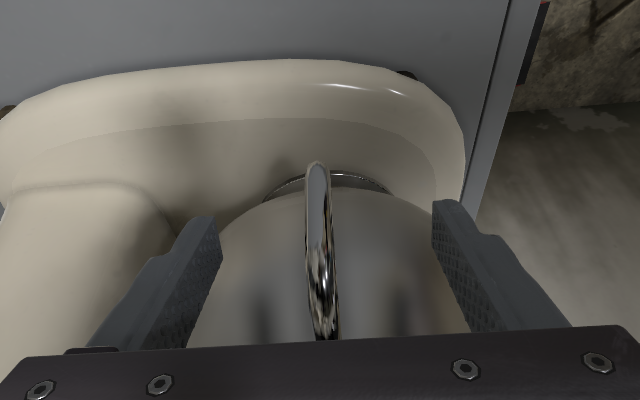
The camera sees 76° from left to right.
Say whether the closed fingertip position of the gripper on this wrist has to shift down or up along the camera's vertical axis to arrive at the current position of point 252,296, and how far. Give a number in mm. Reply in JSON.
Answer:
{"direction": "down", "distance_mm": 28}

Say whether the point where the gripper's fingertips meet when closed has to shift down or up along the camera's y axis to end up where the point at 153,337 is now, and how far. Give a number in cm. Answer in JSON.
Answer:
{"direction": "down", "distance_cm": 2.2}

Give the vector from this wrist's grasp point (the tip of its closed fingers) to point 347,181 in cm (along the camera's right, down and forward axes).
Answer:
(1.7, -2.5, 11.6)

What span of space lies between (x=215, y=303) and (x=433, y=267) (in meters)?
0.096

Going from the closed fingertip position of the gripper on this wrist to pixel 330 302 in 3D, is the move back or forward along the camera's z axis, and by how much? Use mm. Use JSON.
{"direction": "back", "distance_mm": 31}

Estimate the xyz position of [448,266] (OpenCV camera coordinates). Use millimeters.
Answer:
(44, 23, 140)

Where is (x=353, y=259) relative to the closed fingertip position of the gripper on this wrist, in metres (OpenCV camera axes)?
(0.012, 0.013, 0.010)

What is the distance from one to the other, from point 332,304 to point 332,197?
3.47 inches

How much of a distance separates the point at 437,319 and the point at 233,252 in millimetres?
98

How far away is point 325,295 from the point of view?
0.431 feet

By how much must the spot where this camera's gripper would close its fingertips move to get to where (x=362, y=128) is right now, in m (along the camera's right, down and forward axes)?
(0.024, -0.056, 0.089)

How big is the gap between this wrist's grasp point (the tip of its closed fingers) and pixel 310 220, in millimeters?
21

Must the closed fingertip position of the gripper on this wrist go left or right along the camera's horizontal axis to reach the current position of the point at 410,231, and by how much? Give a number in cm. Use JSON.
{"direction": "right", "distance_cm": 4.2}

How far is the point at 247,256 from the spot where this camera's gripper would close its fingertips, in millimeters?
46

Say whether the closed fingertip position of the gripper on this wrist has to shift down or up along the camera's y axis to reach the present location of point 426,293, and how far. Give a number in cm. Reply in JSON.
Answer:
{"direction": "down", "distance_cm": 2.6}

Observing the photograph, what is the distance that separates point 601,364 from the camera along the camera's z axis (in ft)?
0.213

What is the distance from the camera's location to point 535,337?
0.072 meters

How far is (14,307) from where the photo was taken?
0.730 feet

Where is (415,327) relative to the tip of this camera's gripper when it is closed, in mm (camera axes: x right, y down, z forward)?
(34, 36, -9)

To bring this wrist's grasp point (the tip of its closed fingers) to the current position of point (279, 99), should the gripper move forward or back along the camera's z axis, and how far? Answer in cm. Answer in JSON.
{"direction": "forward", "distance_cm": 7.6}
